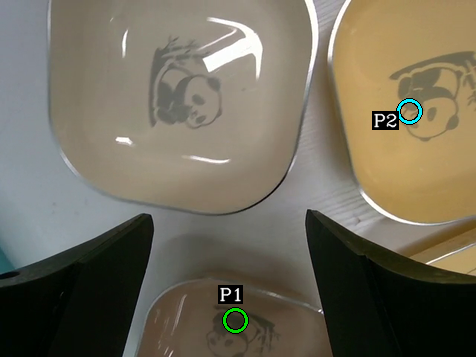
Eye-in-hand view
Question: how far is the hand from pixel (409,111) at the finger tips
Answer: 134 mm

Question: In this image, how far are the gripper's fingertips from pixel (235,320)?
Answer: 122 mm

